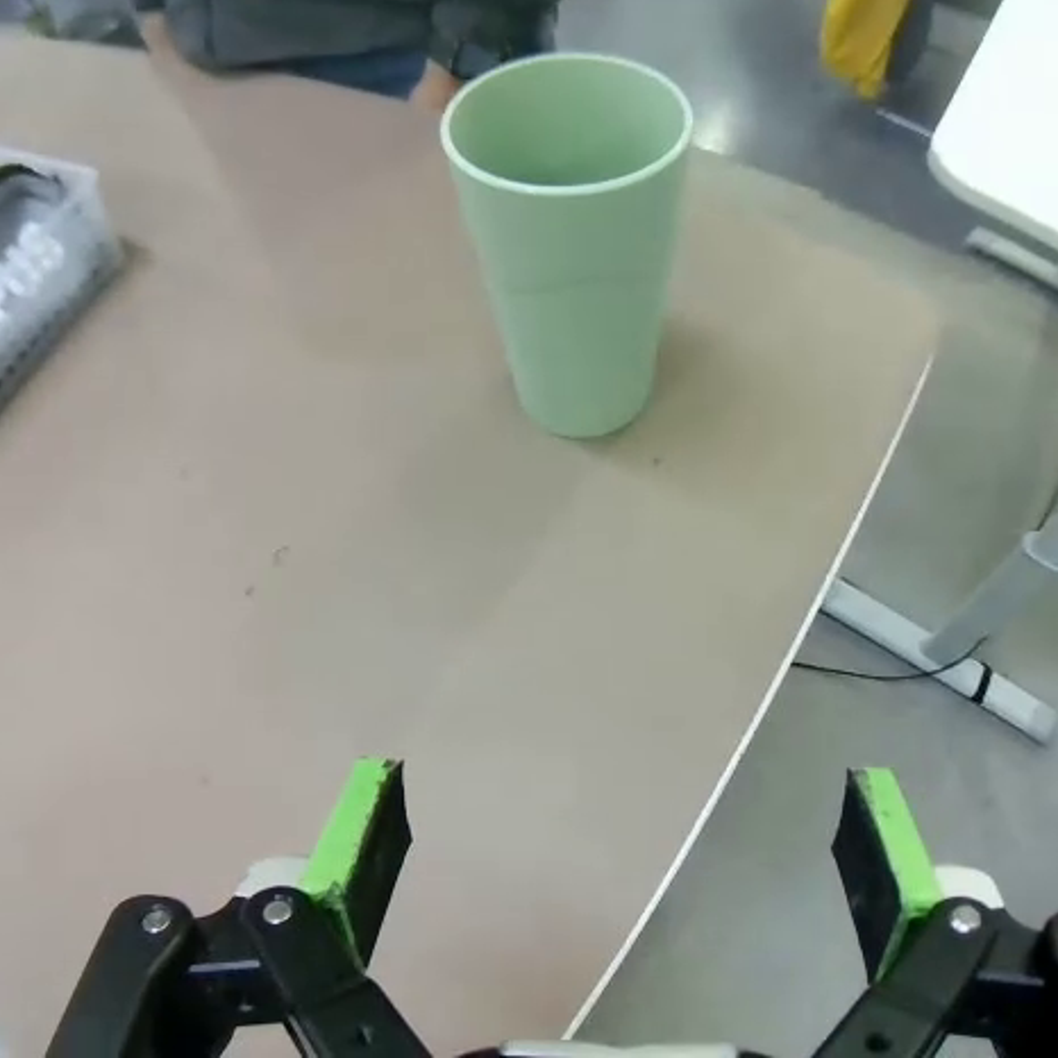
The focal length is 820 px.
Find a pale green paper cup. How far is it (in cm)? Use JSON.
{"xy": [575, 241], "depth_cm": 26.1}
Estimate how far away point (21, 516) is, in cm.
38.5
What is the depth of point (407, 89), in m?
0.61
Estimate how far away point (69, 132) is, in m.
0.56
